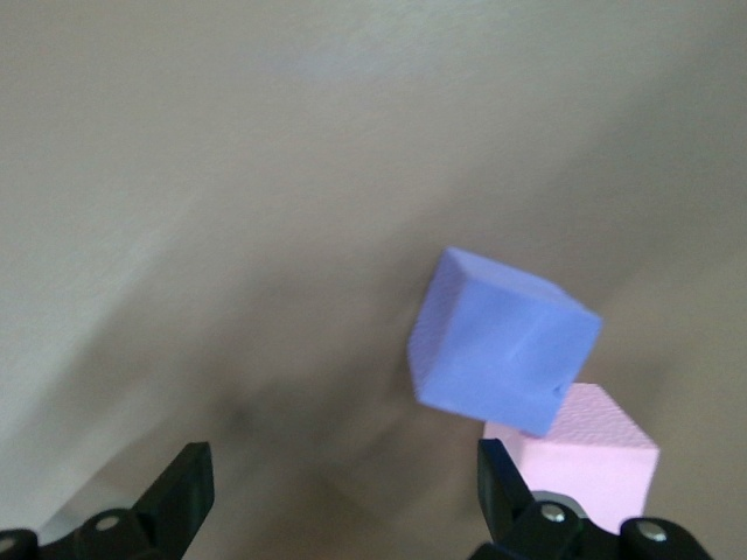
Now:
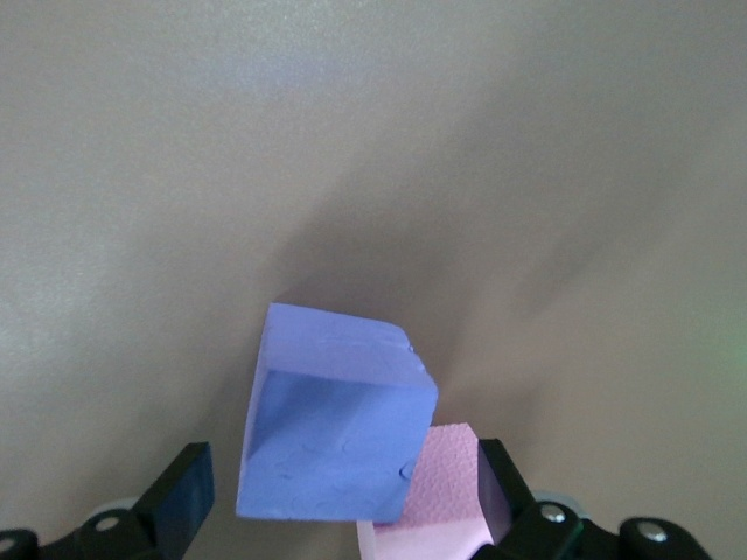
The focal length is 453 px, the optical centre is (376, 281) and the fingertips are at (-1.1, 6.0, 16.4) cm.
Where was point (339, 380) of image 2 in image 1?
[523, 296]
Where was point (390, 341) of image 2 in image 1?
[550, 287]
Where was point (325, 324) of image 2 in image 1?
[494, 268]
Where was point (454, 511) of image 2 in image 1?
[595, 440]
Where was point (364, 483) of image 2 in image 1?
[525, 395]
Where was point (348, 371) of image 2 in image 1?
[530, 293]
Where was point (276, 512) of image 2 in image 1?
[449, 405]
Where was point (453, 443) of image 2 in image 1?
[586, 396]
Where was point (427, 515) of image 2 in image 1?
[570, 438]
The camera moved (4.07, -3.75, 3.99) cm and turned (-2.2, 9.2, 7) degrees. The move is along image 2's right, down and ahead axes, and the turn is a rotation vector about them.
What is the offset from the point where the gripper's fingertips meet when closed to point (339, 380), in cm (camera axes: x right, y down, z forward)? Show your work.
Same point in image 1: (523, 296)
Lens distortion: small
Corrected for the turn = (523, 296) rotated by (2.2, -9.2, -7) degrees = (446, 265)
Disparity in y = 265 - 380 = -115 px
Pixels from centre = 265 - 281 = -16 px
Depth = (focal length · move down - pixels from centre · move ahead) / disparity = (453 · (-3.75) - (-16) · 3.99) / (-115) = (-1698.75 - (-63.84)) / (-115) = -1634.91 / (-115) = 14.2 cm
Right of the camera = (x - centre x) · depth / focal length = (339 - 376) · 14.2 / 453 = -1.2 cm
Down from the camera = (y - centre y) · depth / focal length = (380 - 281) · 14.2 / 453 = 3.1 cm
Offset = (right, down, depth) - fingertips = (-1.2, 3.1, 14.2) - (-1.1, 6.0, 16.4) = (-0.1, -2.9, -2.2) cm
If I closed now, would that point be between the fingertips? no
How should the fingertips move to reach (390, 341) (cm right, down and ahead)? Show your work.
Same point in image 1: (550, 287)
Lens distortion: small
Corrected for the turn = (550, 287) rotated by (2.2, -9.2, -7) degrees = (469, 254)
Disparity in y = 254 - 341 = -87 px
Pixels from centre = 254 - 281 = -27 px
Depth = (focal length · move down - pixels from centre · move ahead) / disparity = (453 · (-3.75) - (-27) · 3.99) / (-87) = (-1698.75 - (-107.73)) / (-87) = -1591.02 / (-87) = 18.3 cm
Right of the camera = (x - centre x) · depth / focal length = (390 - 376) · 18.3 / 453 = 0.6 cm
Down from the camera = (y - centre y) · depth / focal length = (341 - 281) · 18.3 / 453 = 2.4 cm
Offset = (right, down, depth) - fingertips = (0.6, 2.4, 18.3) - (-1.1, 6.0, 16.4) = (1.7, -3.6, 1.9) cm
If I closed now, would that point be between the fingertips? no
